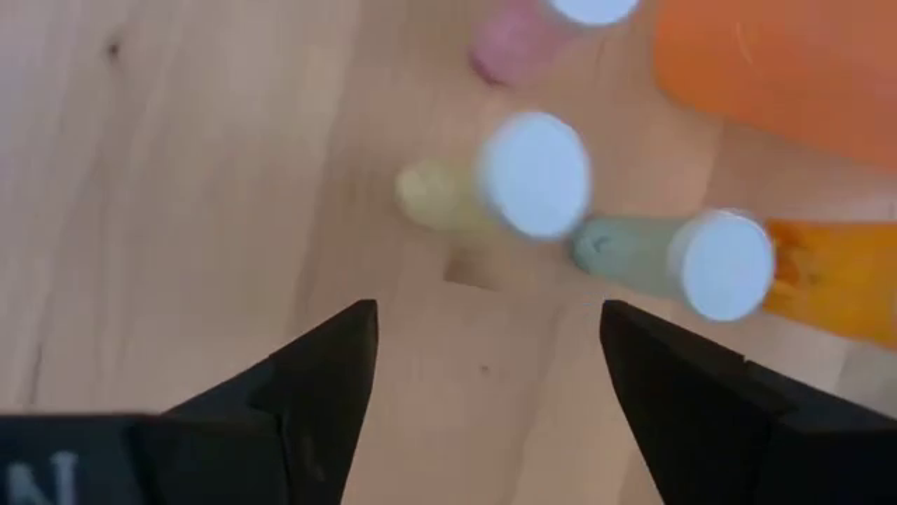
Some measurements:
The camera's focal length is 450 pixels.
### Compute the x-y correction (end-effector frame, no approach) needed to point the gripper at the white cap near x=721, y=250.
Right by 55 millimetres / up by 18 millimetres.

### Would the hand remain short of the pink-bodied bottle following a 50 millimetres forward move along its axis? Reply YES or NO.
NO.

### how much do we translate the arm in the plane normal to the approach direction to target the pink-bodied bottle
Right by 9 millimetres / up by 68 millimetres.

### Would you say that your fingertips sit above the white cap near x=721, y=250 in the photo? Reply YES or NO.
NO.

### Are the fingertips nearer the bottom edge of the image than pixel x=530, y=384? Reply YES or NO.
NO.

